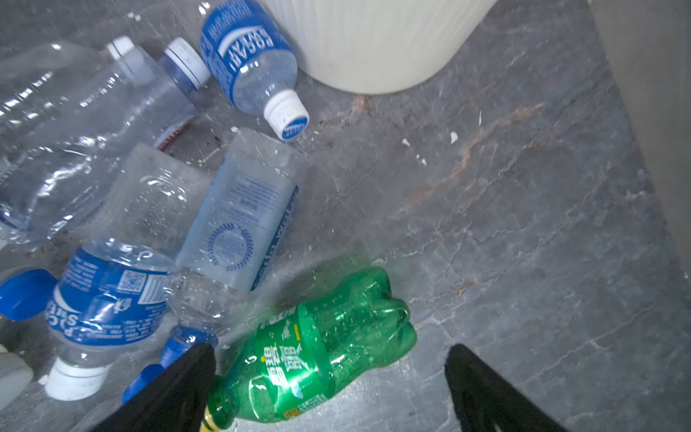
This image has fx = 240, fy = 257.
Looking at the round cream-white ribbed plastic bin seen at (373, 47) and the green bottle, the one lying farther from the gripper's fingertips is the round cream-white ribbed plastic bin.
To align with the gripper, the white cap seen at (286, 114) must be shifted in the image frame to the right.
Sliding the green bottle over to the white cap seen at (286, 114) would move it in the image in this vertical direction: up.
